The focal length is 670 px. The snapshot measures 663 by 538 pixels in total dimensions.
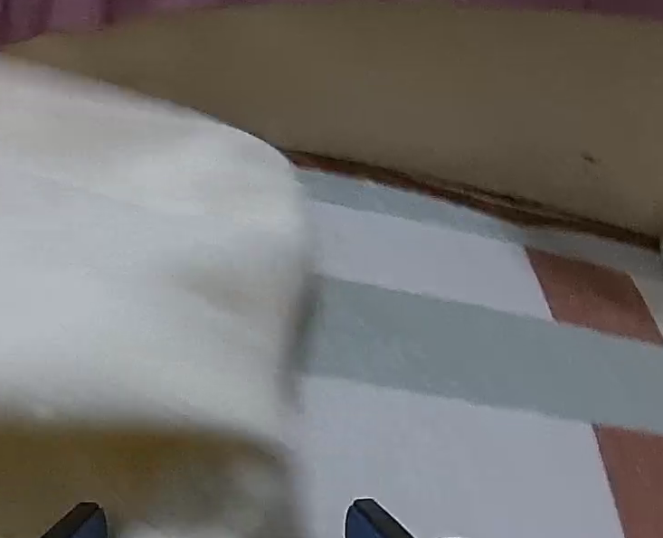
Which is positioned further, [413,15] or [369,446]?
[413,15]

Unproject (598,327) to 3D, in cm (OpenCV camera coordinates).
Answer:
(13.1, 2.5, 31.1)

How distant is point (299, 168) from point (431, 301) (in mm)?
119

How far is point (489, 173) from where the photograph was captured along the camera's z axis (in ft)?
1.279

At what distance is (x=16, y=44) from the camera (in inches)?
13.61

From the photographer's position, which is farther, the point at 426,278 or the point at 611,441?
the point at 426,278

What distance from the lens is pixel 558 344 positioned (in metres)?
0.293

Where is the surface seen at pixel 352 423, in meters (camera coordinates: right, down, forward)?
(0.008, 0.052, 0.227)

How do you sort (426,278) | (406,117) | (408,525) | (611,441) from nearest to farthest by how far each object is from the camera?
(408,525), (611,441), (426,278), (406,117)

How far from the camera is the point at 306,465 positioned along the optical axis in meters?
0.208

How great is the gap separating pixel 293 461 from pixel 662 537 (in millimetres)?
140

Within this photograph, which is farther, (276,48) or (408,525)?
(276,48)

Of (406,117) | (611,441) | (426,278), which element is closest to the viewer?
(611,441)

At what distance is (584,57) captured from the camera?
339mm

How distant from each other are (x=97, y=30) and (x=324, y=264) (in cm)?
18.4

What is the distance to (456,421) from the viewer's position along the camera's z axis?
9.40 inches

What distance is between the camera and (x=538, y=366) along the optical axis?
0.906ft

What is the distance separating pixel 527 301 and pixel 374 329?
0.294 ft

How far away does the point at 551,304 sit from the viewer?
31.9 cm

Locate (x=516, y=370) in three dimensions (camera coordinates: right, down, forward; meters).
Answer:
(0.077, 0.040, 0.271)

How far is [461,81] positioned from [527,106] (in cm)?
4.1

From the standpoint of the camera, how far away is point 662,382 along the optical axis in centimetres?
28.9

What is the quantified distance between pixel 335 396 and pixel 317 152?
18.6 centimetres
